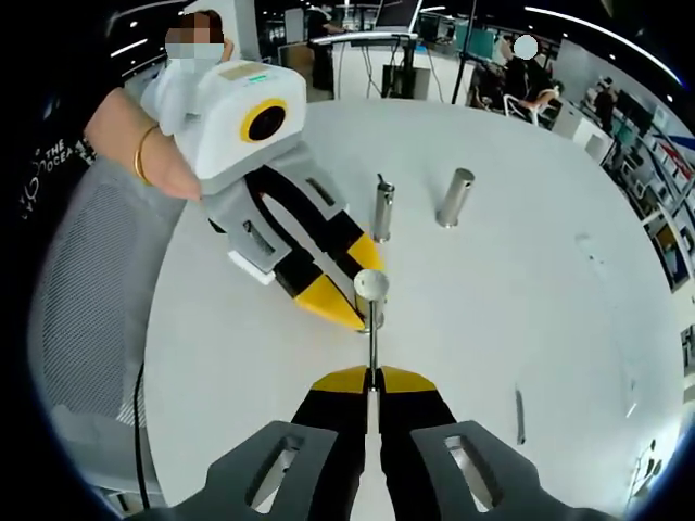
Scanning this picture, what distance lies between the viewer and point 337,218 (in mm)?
149

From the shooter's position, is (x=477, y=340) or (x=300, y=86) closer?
(x=300, y=86)

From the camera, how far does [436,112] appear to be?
0.406 meters

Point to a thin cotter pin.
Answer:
(371, 340)

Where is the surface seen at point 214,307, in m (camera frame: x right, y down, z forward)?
(-0.136, 0.040, 0.180)

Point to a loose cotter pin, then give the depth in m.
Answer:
(520, 415), 0.129 m

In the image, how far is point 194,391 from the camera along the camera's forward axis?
138 mm

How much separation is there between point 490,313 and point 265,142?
0.703 ft

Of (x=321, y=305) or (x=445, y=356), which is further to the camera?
(x=445, y=356)

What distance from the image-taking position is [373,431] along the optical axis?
0.438 ft

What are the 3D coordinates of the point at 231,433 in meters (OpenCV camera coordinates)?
(-0.103, 0.134, 0.124)

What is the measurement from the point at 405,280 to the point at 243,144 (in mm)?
161

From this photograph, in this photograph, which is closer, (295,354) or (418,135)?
(295,354)

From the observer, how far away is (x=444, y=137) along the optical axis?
340 mm

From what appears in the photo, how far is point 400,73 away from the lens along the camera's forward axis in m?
1.669

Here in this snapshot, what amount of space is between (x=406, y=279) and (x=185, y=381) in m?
0.225

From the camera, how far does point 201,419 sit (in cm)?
12.5

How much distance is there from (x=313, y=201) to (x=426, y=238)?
0.407 feet

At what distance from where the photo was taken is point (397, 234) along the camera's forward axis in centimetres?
22.3

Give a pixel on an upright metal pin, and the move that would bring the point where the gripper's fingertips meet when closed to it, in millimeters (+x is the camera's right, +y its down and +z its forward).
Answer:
(369, 289), offset (1, -49, -2)
